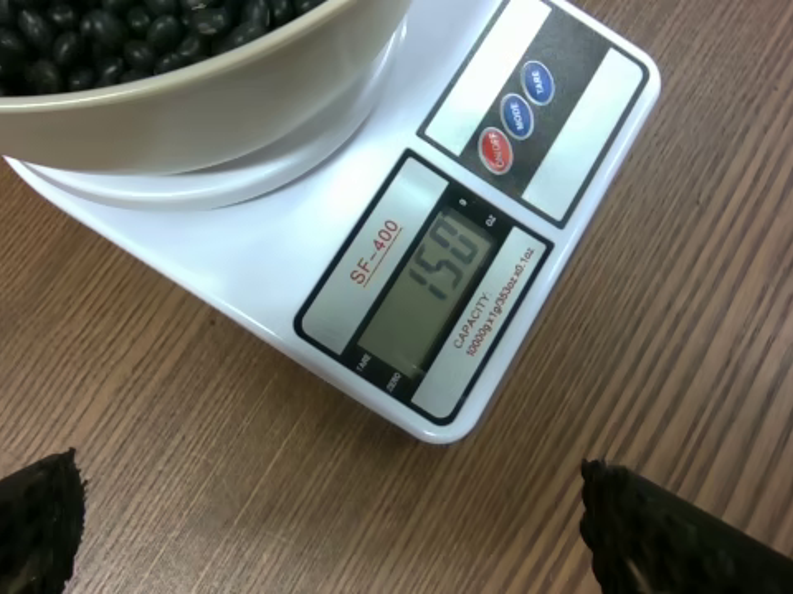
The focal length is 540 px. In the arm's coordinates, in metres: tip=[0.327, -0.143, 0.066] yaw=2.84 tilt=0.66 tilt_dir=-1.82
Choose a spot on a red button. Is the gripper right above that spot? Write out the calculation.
Red button: at (493, 149)
Spot straight below the gripper: (352, 453)
Gap right in the picture ~ 0.046 m
Gap up in the picture ~ 0.096 m
Picture right, in the arm's axes = (cos(yaw), sin(yaw)) = (cos(2.84), sin(2.84)) = (-0.955, 0.297)
Picture up, in the arm's axes = (-sin(yaw), cos(yaw)) = (-0.297, -0.955)
Move = gap right * picture right + gap up * picture up = 0.046 * (-0.955, 0.297) + 0.096 * (-0.297, -0.955) = (-0.072, -0.078) m
Goal = tip + move = (0.327, -0.143) + (-0.072, -0.078) = (0.255, -0.221) m
Length of the move = sqrt((-0.072)**2 + (-0.078)**2) = 0.106 m
Lined up (within 0.02 m)? 0.106 >= 0.02, so no
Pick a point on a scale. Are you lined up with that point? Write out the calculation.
Scale: at (212, 248)
Spot straight below the gripper: (352, 453)
Gap right in the picture ~ -0.042 m
Gap up in the picture ~ 0.061 m
Picture right, in the arm's axes = (cos(yaw), sin(yaw)) = (cos(2.84), sin(2.84)) = (-0.955, 0.297)
Picture up, in the arm's axes = (-sin(yaw), cos(yaw)) = (-0.297, -0.955)
Move = gap right * picture right + gap up * picture up = -0.042 * (-0.955, 0.297) + 0.061 * (-0.297, -0.955) = (0.022, -0.071) m
Goal = tip + move = (0.327, -0.143) + (0.022, -0.071) = (0.349, -0.214) m
Length of the move = sqrt(0.022**2 + (-0.071)**2) = 0.074 m
Lined up (within 0.02 m)? 0.074 >= 0.02, so no
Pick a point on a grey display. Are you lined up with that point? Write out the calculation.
Grey display: at (435, 282)
Spot straight below the gripper: (352, 453)
Gap right in the picture ~ 0.026 m
Gap up in the picture ~ 0.052 m
Picture right, in the arm's axes = (cos(yaw), sin(yaw)) = (cos(2.84), sin(2.84)) = (-0.955, 0.297)
Picture up, in the arm's axes = (-sin(yaw), cos(yaw)) = (-0.297, -0.955)
Move = gap right * picture right + gap up * picture up = 0.026 * (-0.955, 0.297) + 0.052 * (-0.297, -0.955) = (-0.040, -0.042) m
Goal = tip + move = (0.327, -0.143) + (-0.040, -0.042) = (0.287, -0.185) m
Length of the move = sqrt((-0.040)**2 + (-0.042)**2) = 0.058 m
Lined up (within 0.02 m)? 0.058 >= 0.02, so no
